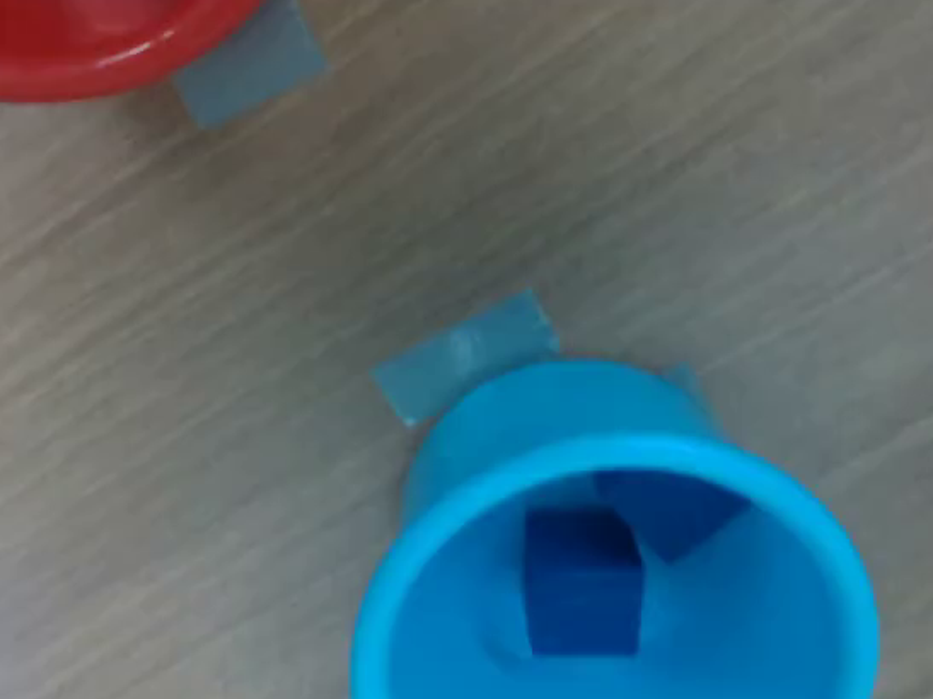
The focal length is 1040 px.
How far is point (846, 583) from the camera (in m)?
0.191
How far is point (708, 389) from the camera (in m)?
0.258
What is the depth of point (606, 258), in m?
0.245
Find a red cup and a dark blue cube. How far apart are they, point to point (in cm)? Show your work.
Red cup: pixel (2, 45), depth ≈ 16.4 cm
Dark blue cube: pixel (582, 556), depth ≈ 24.1 cm
Gap across the image ≈ 13.4 cm
Depth gap = 24.1 - 16.4 = 7.7 cm
Distance = √(gap across the image² + depth gap²) = √(13.4² + 7.7²) = 15.5 cm
